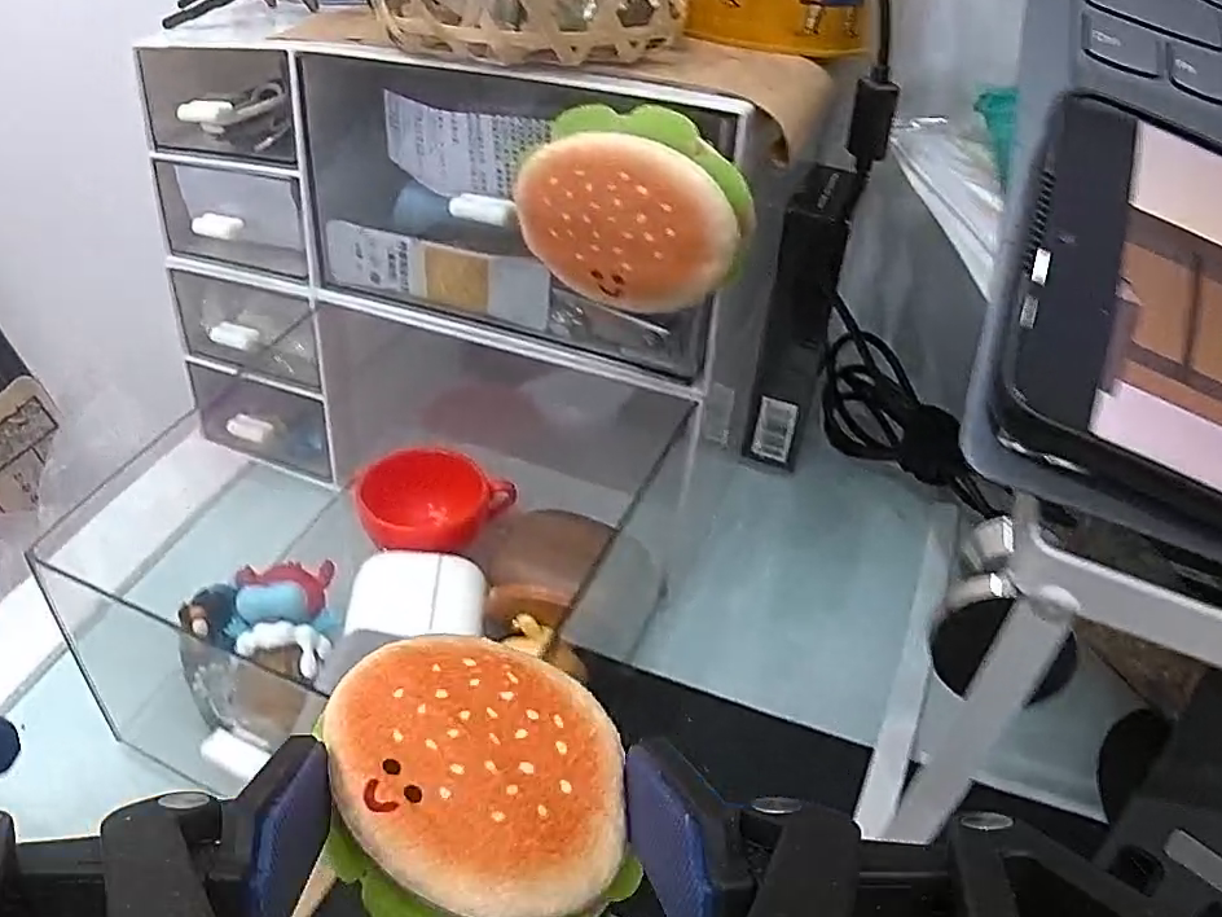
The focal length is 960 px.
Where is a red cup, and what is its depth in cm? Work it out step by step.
Pixel: (426, 499)
Opposite edges: (350, 494), (516, 503)
Apparent size = sqrt((516 - 350)^2 + (503 - 494)^2) = 166 px
Physical size: about 6.1 cm
Distance = focal length * physical size / apparent size = 960 * 6.1 / 166 = 35.3 cm
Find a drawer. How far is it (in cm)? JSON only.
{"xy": [135, 615], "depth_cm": 23.0}
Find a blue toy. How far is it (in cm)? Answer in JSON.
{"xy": [271, 609], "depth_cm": 29.6}
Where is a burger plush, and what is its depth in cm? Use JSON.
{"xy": [478, 810], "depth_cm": 12.4}
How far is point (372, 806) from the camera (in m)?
0.124
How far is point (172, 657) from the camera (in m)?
0.237
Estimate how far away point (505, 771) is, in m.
0.128
